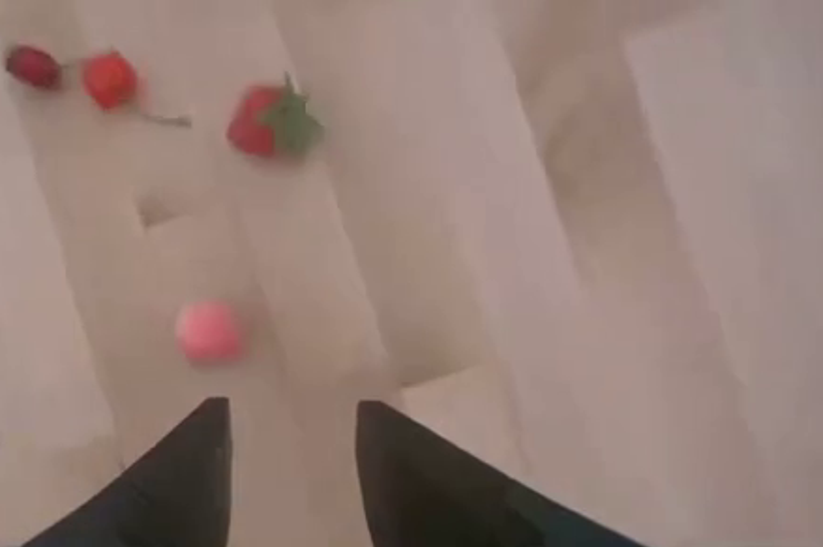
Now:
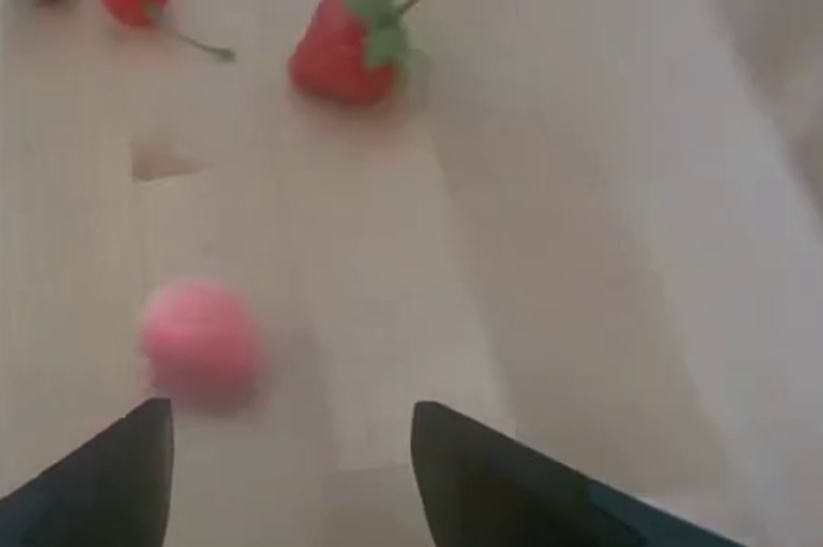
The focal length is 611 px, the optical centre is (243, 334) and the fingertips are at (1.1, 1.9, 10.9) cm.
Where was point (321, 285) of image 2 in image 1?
[274, 284]
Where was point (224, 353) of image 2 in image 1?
[227, 351]
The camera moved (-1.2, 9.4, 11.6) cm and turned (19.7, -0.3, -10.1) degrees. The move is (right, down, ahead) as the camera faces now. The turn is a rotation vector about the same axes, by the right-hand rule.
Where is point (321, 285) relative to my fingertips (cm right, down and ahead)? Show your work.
Match in image 1: (274, 284)
Lens distortion: small
With the camera's turn undone = (274, 284) rotated by (-19.7, 0.3, 10.1) degrees = (268, 504)
Parallax in y = 504 - 285 = 219 px
Pixels from centre = 504 - 334 = 170 px
Depth = (focal length × move down - pixels from centre × move ahead) / parallax = (611 × 9.4 - 170 × 11.6) / 219 = (5743.4 - 1972) / 219 = 3771.4 / 219 = 17.2 cm
Right of the camera = (x - centre x) × depth / focal length = (321 - 243) × 17.2 / 611 = 2.2 cm
Down from the camera = (y - centre y) × depth / focal length = (285 - 334) × 17.2 / 611 = -1.4 cm
Offset = (right, down, depth) - fingertips = (2.2, -1.4, 17.2) - (1.1, 1.9, 10.9) = (1.1, -3.3, 6.3) cm
Is that point where the fingertips would close? no
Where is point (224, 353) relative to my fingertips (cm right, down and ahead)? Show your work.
Match in image 1: (227, 351)
Lens distortion: small
With the camera's turn undone = (227, 351) rotated by (-19.7, 0.3, 10.1) degrees = (207, 568)
Parallax in y = 568 - 353 = 215 px
Pixels from centre = 568 - 334 = 234 px
Depth = (focal length × move down - pixels from centre × move ahead) / parallax = (611 × 9.4 - 234 × 11.6) / 215 = (5743.4 - 2714.4) / 215 = 3029 / 215 = 14.1 cm
Right of the camera = (x - centre x) × depth / focal length = (224 - 243) × 14.1 / 611 = -0.4 cm
Down from the camera = (y - centre y) × depth / focal length = (353 - 334) × 14.1 / 611 = 0.4 cm
Offset = (right, down, depth) - fingertips = (-0.4, 0.4, 14.1) - (1.1, 1.9, 10.9) = (-1.5, -1.5, 3.2) cm
Is that point where the fingertips would close? no
